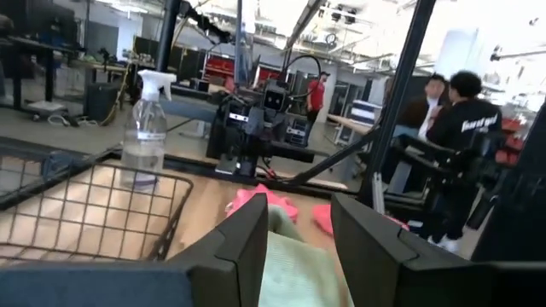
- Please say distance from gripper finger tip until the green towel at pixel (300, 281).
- 26.0 cm.
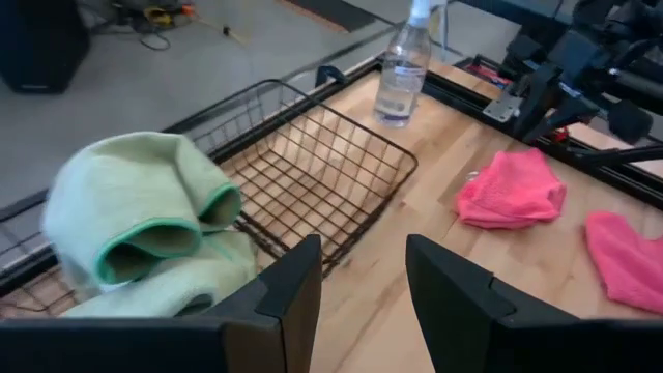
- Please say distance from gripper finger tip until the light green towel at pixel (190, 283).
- 19.0 cm.
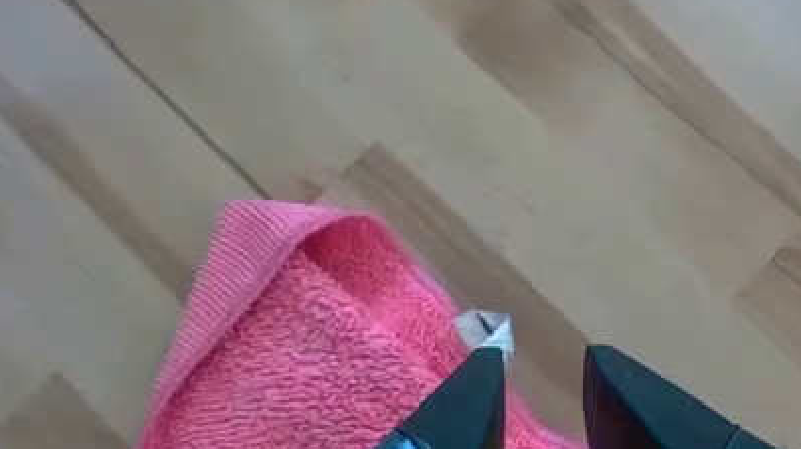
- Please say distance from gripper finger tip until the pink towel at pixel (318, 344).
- 10.7 cm.
